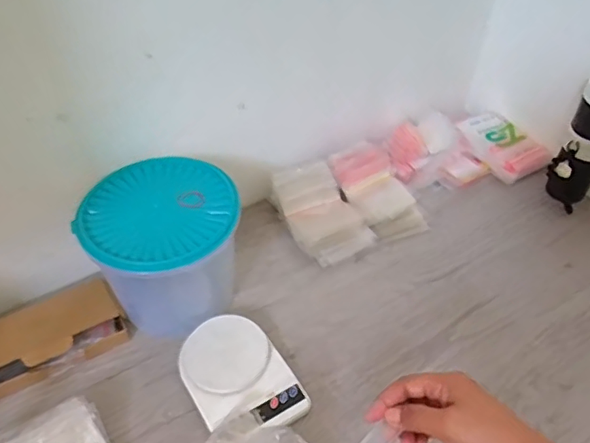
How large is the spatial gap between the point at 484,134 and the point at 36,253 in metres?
0.845

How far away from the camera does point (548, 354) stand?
0.776 m

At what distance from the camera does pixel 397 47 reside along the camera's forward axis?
104.0 cm

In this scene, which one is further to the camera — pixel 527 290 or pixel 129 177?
pixel 527 290

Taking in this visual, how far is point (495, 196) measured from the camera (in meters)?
0.978

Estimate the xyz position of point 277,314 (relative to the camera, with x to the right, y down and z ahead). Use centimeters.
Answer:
(-2.6, 14.1, 80.1)

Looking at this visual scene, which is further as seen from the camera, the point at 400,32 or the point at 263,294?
the point at 400,32

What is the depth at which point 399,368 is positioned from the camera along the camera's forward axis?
2.437ft

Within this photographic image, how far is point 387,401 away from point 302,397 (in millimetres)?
274

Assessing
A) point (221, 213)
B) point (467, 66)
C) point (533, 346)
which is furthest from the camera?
point (467, 66)

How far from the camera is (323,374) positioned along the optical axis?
74.6cm

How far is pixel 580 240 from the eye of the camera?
918mm

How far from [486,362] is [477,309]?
0.269 feet

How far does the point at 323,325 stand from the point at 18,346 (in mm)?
417

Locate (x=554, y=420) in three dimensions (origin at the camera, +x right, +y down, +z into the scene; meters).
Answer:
(0.348, 0.266, 0.712)

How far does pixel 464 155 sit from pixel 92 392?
30.47 inches

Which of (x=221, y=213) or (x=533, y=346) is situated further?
(x=533, y=346)

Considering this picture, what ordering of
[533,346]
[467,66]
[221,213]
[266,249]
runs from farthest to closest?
[467,66] → [266,249] → [533,346] → [221,213]

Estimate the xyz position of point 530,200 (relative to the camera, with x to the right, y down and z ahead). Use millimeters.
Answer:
(433, -39, 978)

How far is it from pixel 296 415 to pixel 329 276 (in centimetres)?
23.1

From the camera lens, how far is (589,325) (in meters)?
0.815

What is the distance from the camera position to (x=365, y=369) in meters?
0.744

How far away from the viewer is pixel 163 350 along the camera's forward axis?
0.779 metres
